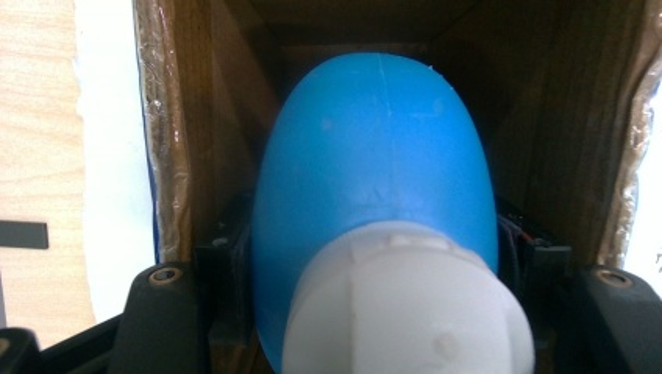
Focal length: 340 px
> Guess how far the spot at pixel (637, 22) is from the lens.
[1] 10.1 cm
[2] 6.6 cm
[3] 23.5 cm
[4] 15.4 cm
[2] 6.6 cm
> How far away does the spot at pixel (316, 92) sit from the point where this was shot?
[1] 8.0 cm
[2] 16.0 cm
[1] 8.0 cm
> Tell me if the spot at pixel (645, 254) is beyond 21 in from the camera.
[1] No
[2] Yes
[1] No
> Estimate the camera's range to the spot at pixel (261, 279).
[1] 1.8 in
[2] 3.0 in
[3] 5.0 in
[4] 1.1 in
[2] 3.0 in
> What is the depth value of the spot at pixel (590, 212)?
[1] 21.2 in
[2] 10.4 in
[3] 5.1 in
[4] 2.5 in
[4] 2.5 in
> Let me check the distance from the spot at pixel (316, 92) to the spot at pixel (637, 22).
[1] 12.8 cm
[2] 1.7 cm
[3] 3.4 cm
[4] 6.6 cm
[4] 6.6 cm
